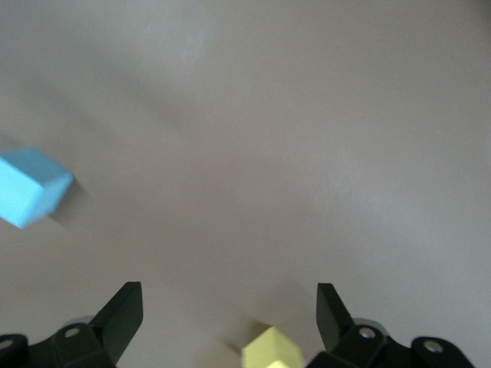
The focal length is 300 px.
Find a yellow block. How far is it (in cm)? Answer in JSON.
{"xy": [271, 350], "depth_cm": 40.2}
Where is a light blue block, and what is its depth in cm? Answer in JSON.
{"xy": [34, 183], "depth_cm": 31.8}
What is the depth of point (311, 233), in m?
0.405
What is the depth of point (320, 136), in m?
0.371
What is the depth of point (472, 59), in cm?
35.1
